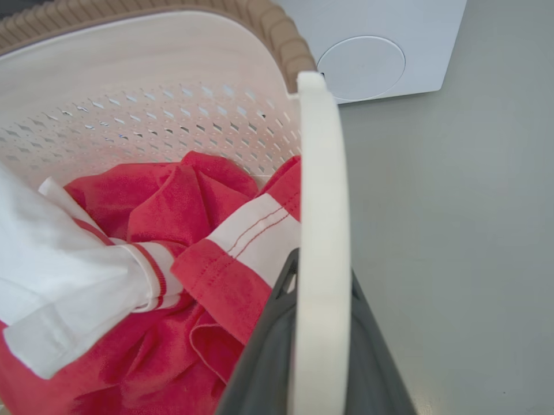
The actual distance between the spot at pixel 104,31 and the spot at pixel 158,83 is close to 3.6 centimeters.
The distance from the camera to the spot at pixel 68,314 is 12.5 centimeters.
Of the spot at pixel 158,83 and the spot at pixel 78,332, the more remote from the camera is the spot at pixel 158,83.
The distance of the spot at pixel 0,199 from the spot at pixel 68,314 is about 6.9 centimeters.
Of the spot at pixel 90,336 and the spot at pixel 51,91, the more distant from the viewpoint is the spot at pixel 51,91.
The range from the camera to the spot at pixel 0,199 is 14.5 centimeters.
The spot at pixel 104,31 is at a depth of 14.4 centimeters.
